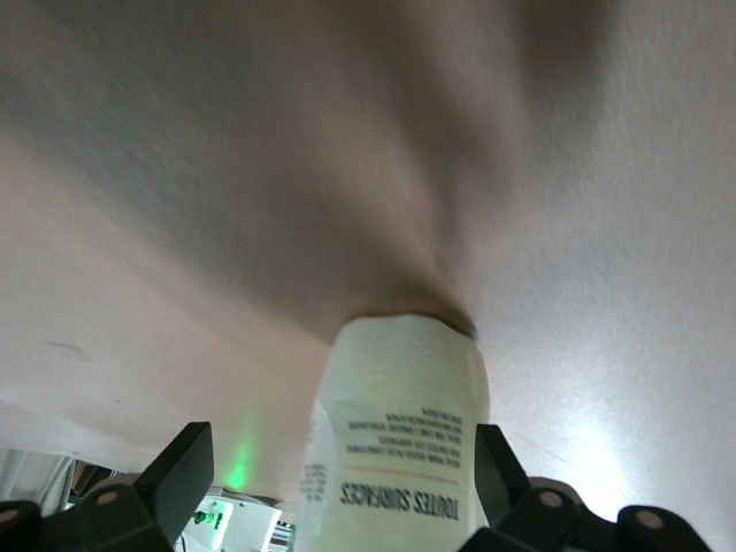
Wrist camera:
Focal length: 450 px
Is the can at (397, 437) less than 0.2 metres from the camera? Answer yes or no.
=> Yes
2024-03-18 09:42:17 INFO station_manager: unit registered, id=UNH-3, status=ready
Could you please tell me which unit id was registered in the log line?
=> UNH-3
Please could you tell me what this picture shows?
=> It shows a close view from a gripper, with a pale, text-printed container between its black fingers and a smooth greyish surface behind.
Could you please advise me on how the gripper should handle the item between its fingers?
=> Hold it gently but securely from both sides, and avoid squeezing hard in case it dents or its contents spill.
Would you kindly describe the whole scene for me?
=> Two black gripper fingers are on either side of a pale container with printed text, which is up against a broad, plain, greyish surface. The surface shows soft shadows, a bright reflection on the right and a green glow on the left. Some white equipment with a green light is partly visible near the bottom left.
Let me know the depth of the spot at (208, 219). In m, please.
=> About 0.152 metres
